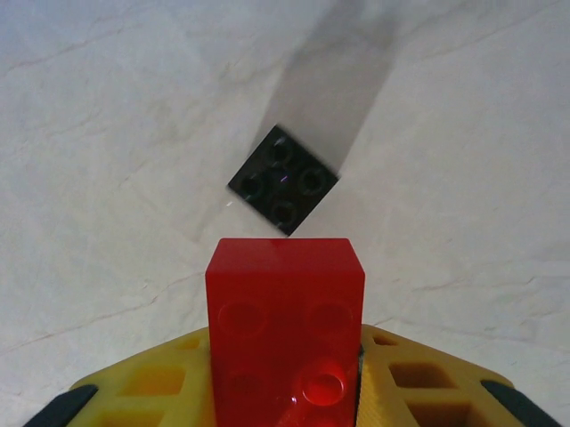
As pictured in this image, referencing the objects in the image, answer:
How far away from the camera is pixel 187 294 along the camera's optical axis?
0.539 ft

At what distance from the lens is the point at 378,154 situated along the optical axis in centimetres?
14.7

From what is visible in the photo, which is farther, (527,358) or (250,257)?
(527,358)

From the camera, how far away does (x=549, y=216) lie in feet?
0.477

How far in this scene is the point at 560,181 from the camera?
143mm

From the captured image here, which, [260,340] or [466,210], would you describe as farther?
[466,210]

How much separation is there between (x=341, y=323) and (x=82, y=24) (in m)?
0.161

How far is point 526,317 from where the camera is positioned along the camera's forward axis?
0.153 m

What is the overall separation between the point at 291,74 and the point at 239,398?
0.121 m

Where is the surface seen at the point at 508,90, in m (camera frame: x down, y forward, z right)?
(-0.050, 0.139, 0.091)

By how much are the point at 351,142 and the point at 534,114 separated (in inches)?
2.90

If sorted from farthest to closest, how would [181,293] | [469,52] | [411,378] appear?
[181,293] → [469,52] → [411,378]

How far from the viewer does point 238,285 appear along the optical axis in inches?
2.72

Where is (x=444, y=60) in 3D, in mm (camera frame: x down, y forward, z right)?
(-62, 139, 66)

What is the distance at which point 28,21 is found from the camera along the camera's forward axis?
15.0 centimetres

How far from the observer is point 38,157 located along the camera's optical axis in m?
0.159

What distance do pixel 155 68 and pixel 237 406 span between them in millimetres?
135
